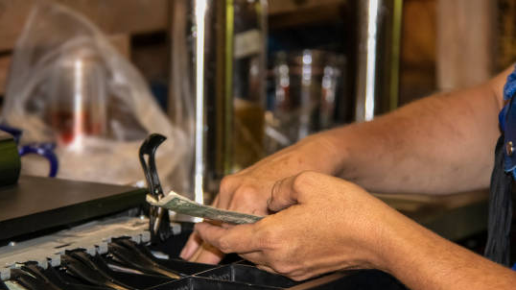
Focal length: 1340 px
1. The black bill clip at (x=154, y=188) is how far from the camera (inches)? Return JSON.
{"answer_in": 47.5}
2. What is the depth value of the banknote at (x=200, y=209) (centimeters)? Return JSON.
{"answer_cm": 111.6}
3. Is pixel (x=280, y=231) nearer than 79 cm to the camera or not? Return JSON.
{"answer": false}
